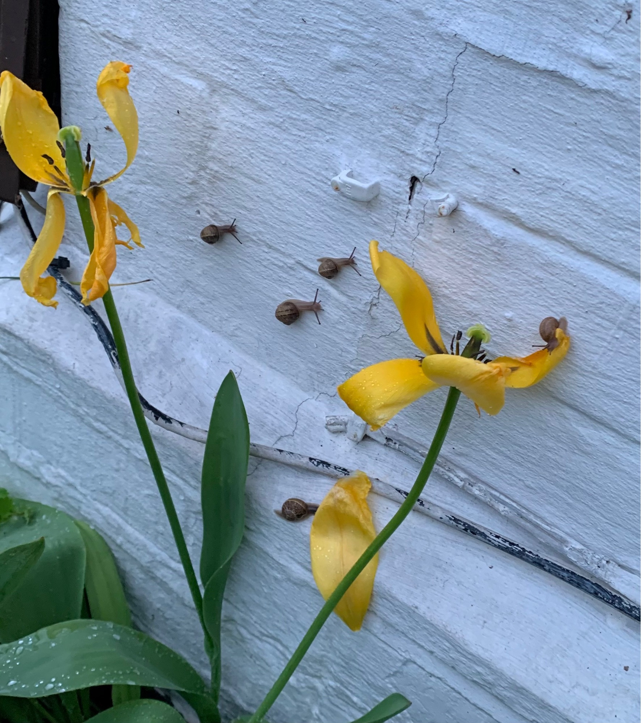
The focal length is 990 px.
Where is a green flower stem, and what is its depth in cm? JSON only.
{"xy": [134, 394], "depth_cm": 47.9}
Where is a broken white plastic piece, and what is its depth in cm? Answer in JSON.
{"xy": [355, 187], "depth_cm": 49.8}
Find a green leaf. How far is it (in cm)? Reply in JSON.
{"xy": [223, 504], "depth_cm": 54.2}
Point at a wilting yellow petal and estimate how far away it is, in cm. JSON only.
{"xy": [344, 545], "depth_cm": 52.4}
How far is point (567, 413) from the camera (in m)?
0.479
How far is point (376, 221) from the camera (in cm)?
51.3
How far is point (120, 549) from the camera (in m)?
0.656
